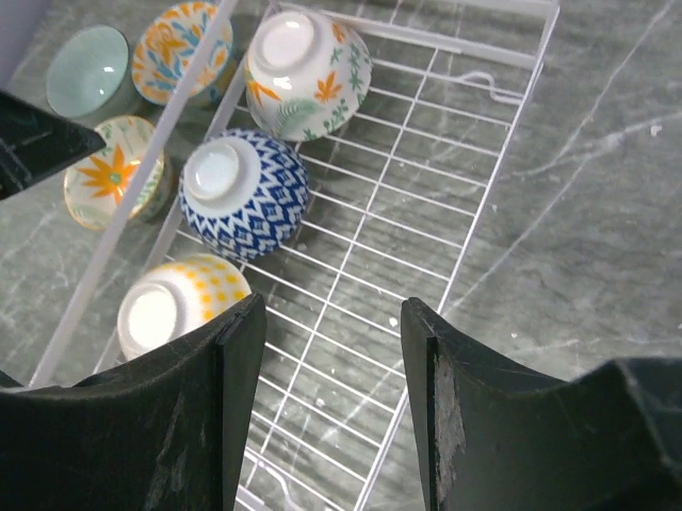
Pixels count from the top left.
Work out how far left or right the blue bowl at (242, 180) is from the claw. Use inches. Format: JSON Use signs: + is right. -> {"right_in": -3.1}
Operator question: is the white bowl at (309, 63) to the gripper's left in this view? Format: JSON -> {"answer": true}
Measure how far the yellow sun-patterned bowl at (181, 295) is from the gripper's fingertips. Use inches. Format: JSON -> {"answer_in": 8.0}
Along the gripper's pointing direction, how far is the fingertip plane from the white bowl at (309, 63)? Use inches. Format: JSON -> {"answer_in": 9.5}
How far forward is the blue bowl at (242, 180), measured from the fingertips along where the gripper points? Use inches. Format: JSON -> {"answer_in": 6.4}
